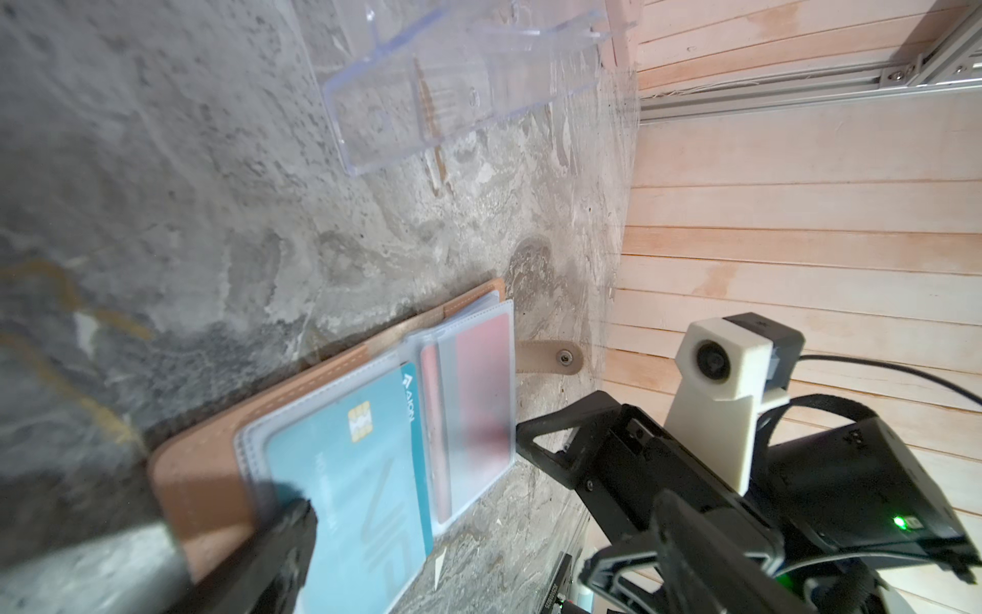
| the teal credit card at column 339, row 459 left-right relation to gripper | left |
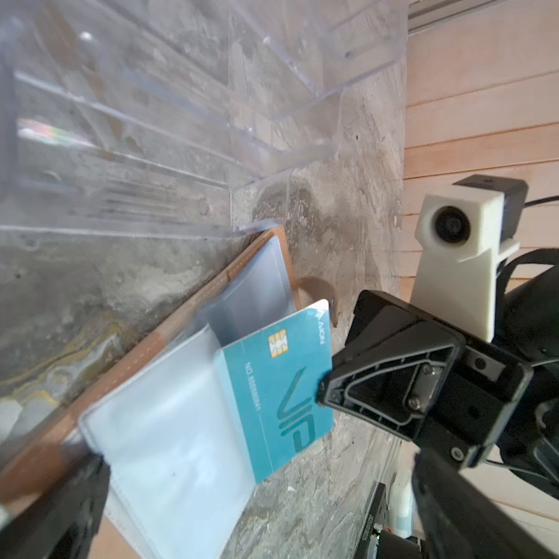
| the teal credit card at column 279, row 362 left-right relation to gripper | right |
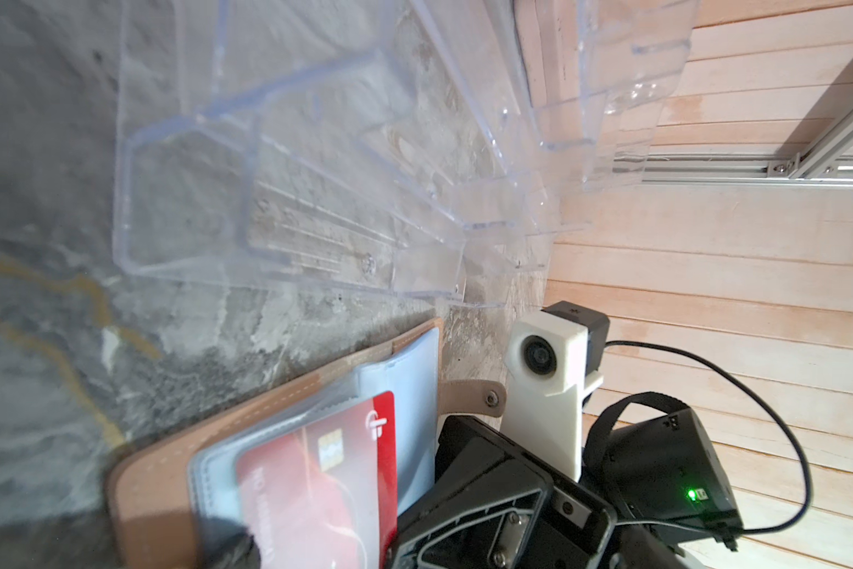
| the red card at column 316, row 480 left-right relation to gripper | left |
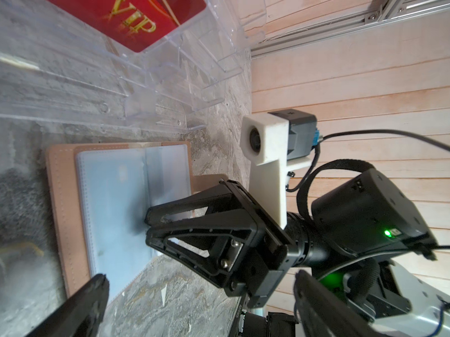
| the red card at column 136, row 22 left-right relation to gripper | left |
